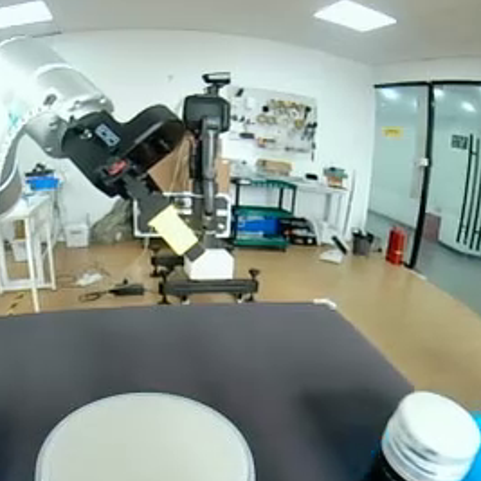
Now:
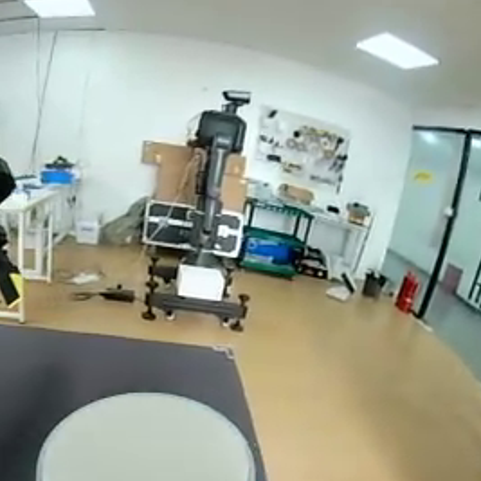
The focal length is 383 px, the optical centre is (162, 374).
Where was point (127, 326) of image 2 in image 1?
hidden
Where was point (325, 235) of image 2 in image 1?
[308, 202]
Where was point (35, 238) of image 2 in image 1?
[26, 249]
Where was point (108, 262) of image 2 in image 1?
[107, 260]
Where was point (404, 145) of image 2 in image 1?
[369, 104]
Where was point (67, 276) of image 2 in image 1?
[70, 280]
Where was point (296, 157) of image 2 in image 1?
[268, 131]
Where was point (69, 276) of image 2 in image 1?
[72, 280]
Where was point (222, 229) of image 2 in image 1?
[217, 210]
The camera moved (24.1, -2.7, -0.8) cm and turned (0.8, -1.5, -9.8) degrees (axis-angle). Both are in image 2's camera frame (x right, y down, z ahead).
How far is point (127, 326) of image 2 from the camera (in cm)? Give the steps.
Match in image 1: hidden, so can't triangulate
Depth: about 237.6 cm
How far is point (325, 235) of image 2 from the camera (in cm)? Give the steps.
Match in image 1: (308, 202)
Lens distortion: too large to triangulate
Depth: about 402.7 cm
